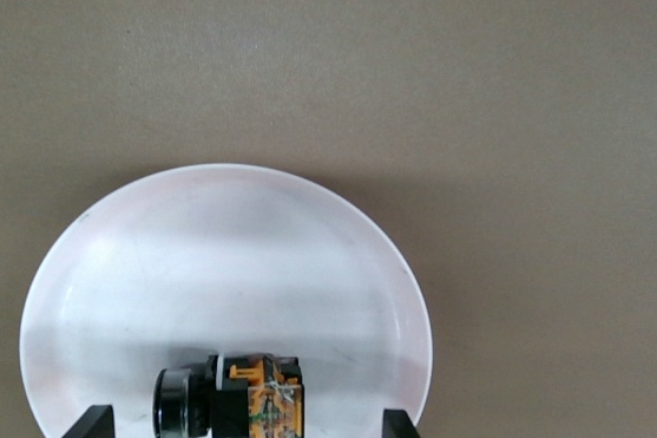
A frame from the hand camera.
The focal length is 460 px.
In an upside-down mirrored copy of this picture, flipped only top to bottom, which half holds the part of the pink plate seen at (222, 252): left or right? left
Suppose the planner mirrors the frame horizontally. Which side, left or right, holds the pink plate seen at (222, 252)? right
